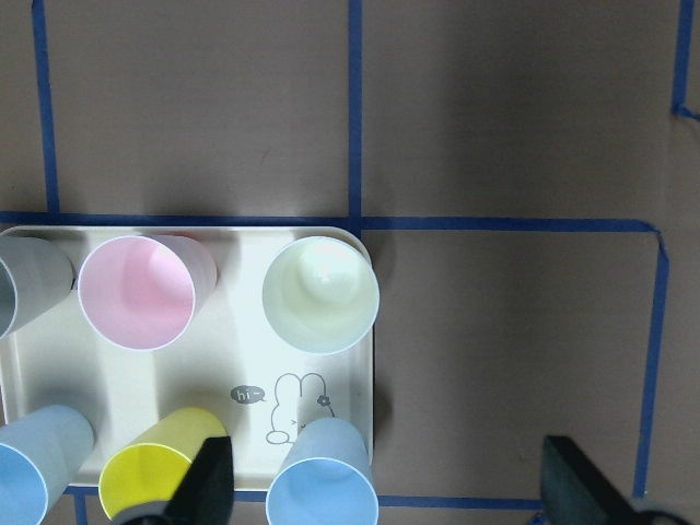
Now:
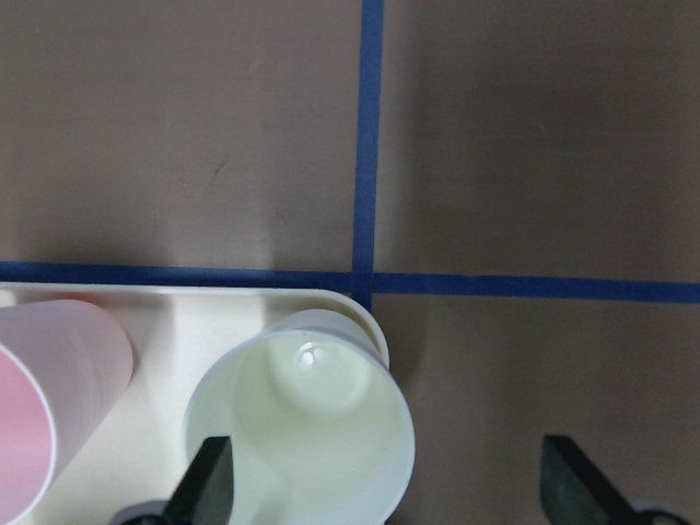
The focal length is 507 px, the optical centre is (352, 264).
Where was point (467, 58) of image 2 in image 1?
[415, 83]
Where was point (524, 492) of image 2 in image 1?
[459, 353]
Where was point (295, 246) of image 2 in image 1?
[313, 201]
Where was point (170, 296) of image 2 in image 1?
[238, 233]
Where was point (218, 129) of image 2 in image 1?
[264, 130]
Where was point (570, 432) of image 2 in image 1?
[487, 314]
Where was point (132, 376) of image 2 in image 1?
[216, 283]
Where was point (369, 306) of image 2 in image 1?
[359, 237]
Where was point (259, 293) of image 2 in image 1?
[292, 229]
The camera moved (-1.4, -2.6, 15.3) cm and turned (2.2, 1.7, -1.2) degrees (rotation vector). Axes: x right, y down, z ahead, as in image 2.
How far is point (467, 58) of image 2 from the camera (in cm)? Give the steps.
Match in image 1: (415, 83)
Lens distortion: small
Without the rotation = (415, 83) rotated by (-2.2, -1.7, 1.2) degrees = (403, 106)
Shift in x = 403 - 467 = -64 px
Pixels from centre = 403 - 352 = 51 px
Depth = (focal length * move right - pixels from centre * move ahead) / shift = (507 * (-1.4) - 51 * 15.3) / (-64) = (-709.8 - 780.3) / (-64) = -1490.1 / (-64) = 23.3 cm
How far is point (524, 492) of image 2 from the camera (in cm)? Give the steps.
Match in image 1: (459, 353)
Lens distortion: small
Without the rotation = (459, 353) rotated by (-2.2, -1.7, 1.2) degrees = (442, 375)
Shift in y = 375 - 492 = -117 px
Pixels from centre = 375 - 264 = 111 px
Depth = (focal length * move down - pixels from centre * move ahead) / shift = (507 * (-2.6) - 111 * 15.3) / (-117) = (-1318.2 - 1698.3) / (-117) = -3016.5 / (-117) = 25.8 cm
